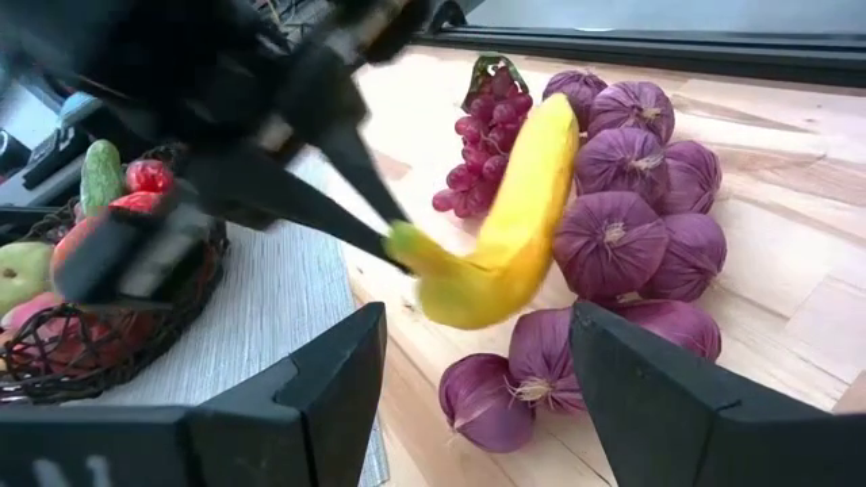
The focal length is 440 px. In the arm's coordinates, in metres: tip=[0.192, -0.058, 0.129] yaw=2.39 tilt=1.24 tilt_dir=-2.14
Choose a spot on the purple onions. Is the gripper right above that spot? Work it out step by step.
Purple onions: pixel (636, 203)
Where the gripper would land: below the picture
Error right in the picture ≈ 0.055 m
Error up in the picture ≈ 0.096 m
Picture right, in the arm's axes = (cos(yaw), sin(yaw)) = (cos(2.39), sin(2.39)) = (-0.731, 0.683)
Picture up, in the arm's axes = (-sin(yaw), cos(yaw)) = (-0.683, -0.731)
Move = error right * picture right + error up * picture up = 0.055 * (-0.731, 0.683) + 0.096 * (-0.683, -0.731) = (-0.106, -0.033) m
Target = tip + move = (0.192, -0.058) + (-0.106, -0.033) = (0.086, -0.091) m
Distance to move = sqrt((-0.106)^2 + (-0.033)^2) = 0.111 m
Lined up (within 0.02 m)? 0.111 >= 0.02, so no
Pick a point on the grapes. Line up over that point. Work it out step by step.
Grapes: pixel (474, 141)
Where the gripper would land: below the picture
Error right in the picture ≈ -0.026 m
Error up in the picture ≈ 0.250 m
Picture right, in the arm's axes = (cos(yaw), sin(yaw)) = (cos(2.39), sin(2.39)) = (-0.731, 0.683)
Picture up, in the arm's axes = (-sin(yaw), cos(yaw)) = (-0.683, -0.731)
Move = error right * picture right + error up * picture up = -0.026 * (-0.731, 0.683) + 0.250 * (-0.683, -0.731) = (-0.152, -0.201) m
Target = tip + move = (0.192, -0.058) + (-0.152, -0.201) = (0.040, -0.259) m
Distance to move = sqrt((-0.152)^2 + (-0.201)^2) = 0.252 m
Lined up before the move (within 0.02 m)? 0.252 >= 0.02, so no
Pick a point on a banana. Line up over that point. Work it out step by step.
Banana: pixel (508, 223)
Where the gripper would land: below the picture
Error right in the picture ≈ -0.002 m
Error up in the picture ≈ 0.091 m
Picture right, in the arm's axes = (cos(yaw), sin(yaw)) = (cos(2.39), sin(2.39)) = (-0.731, 0.683)
Picture up, in the arm's axes = (-sin(yaw), cos(yaw)) = (-0.683, -0.731)
Move = error right * picture right + error up * picture up = -0.002 * (-0.731, 0.683) + 0.091 * (-0.683, -0.731) = (-0.061, -0.068) m
Target = tip + move = (0.192, -0.058) + (-0.061, -0.068) = (0.131, -0.126) m
Distance to move = sqrt((-0.061)^2 + (-0.068)^2) = 0.091 m
Lined up before the move (within 0.02 m)? 0.091 >= 0.02, so no
